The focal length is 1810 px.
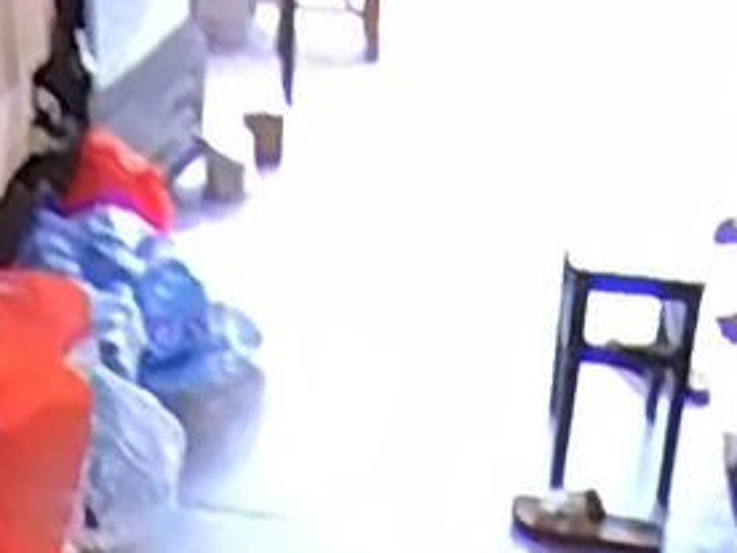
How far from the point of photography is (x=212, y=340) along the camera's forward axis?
2660mm

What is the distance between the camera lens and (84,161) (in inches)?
109.13

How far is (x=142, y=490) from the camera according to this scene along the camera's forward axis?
2.338m

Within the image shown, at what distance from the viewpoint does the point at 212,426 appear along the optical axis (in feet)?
8.897

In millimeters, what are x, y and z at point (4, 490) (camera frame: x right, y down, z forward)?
(-325, 191, 1610)

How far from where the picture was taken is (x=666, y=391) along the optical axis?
2851mm

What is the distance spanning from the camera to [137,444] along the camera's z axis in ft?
7.733

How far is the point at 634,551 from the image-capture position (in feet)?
8.090

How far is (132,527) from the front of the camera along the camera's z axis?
2.324m

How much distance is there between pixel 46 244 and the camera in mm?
2605
